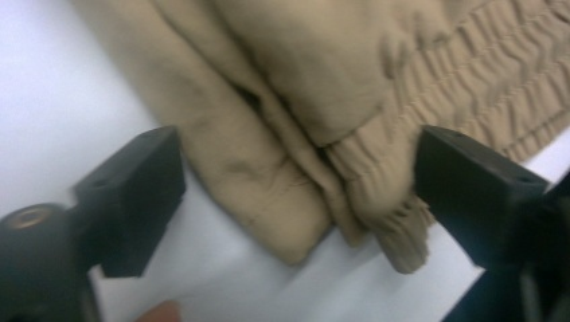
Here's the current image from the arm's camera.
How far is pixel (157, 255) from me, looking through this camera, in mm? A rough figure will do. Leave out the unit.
102

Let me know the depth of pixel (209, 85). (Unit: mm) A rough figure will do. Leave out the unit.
90

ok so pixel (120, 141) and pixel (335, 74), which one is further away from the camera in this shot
pixel (120, 141)

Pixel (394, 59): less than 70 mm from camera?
No

